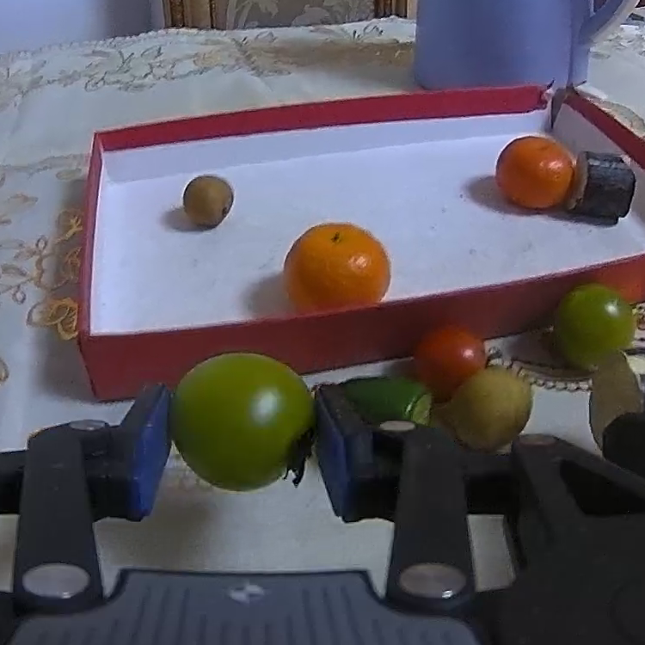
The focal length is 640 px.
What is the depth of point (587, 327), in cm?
21.0
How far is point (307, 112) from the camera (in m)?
0.367
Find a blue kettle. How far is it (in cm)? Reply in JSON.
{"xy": [504, 9], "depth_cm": 40.9}
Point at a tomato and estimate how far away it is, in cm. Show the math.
Pixel: (242, 409)
Opposite edges: (202, 477), (272, 359)
Span in pixels = √((272 - 202)² + (477 - 359)²) = 137 px
True span ≈ 2.9 cm
Distance from the camera = focal length × true span / span in pixels = 640 × 2.9 / 137 = 13.5 cm
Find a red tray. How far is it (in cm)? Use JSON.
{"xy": [169, 292], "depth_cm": 27.7}
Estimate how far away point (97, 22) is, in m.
0.882
